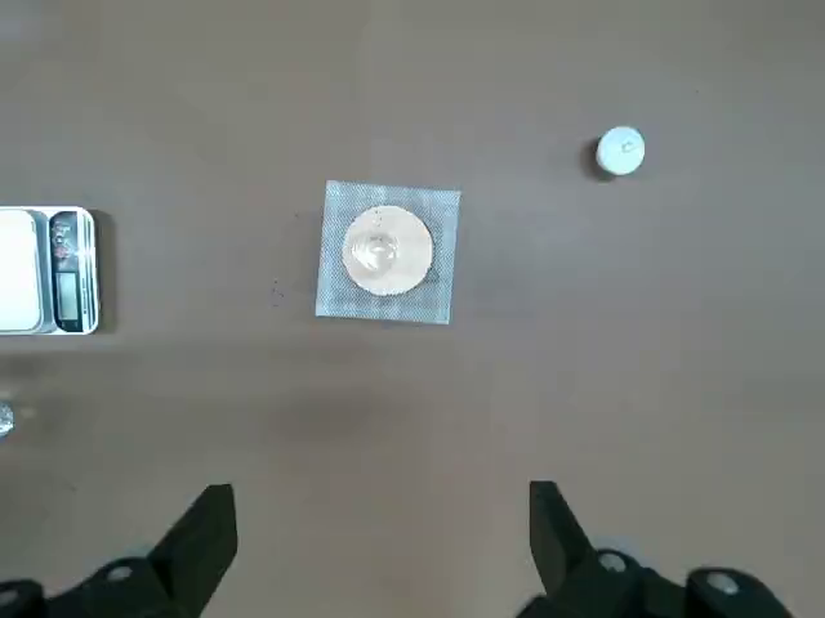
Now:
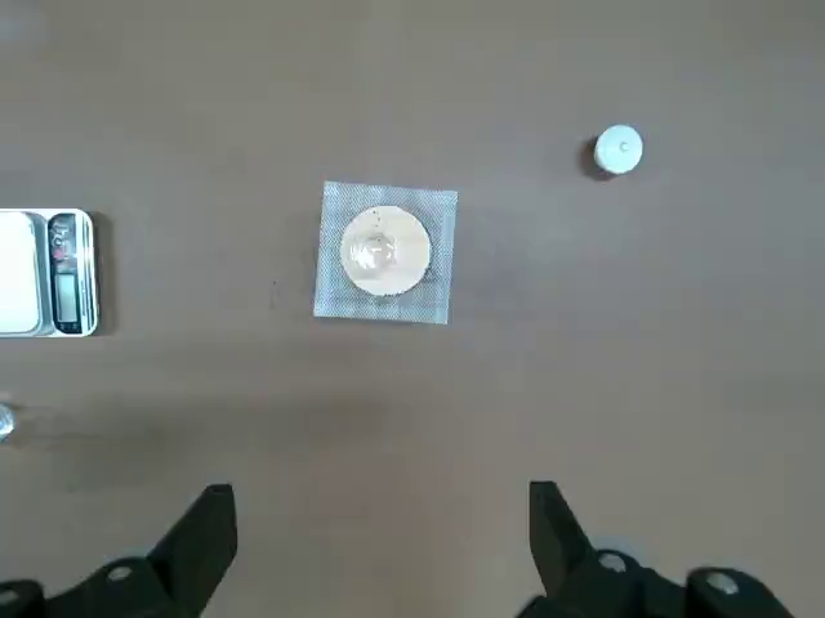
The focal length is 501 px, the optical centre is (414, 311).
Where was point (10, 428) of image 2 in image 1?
[10, 425]
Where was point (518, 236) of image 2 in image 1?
[520, 236]
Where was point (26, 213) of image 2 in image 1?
[27, 210]
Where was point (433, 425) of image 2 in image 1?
[434, 425]
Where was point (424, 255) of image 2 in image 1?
[426, 255]
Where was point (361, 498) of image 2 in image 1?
[361, 498]
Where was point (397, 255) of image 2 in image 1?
[399, 255]
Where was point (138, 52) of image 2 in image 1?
[141, 50]
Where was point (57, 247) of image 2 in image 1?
[58, 245]
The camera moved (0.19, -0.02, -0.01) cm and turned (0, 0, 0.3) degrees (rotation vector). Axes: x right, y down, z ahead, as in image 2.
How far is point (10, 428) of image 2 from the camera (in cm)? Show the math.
Match in image 1: (10, 425)
Lens distortion: small
Without the rotation = (10, 425) rotated by (0, 0, -0.3) degrees = (11, 427)
Shift in x = 11 - 10 = 1 px, too small to triangulate
Depth by eye ≈ 60.4 cm
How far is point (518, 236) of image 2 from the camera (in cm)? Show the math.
Match in image 1: (520, 236)
Lens distortion: small
Without the rotation = (520, 236) rotated by (0, 0, -0.3) degrees = (520, 235)
Shift in x = 520 - 518 = 2 px, too small to triangulate
Depth by eye ≈ 59.0 cm
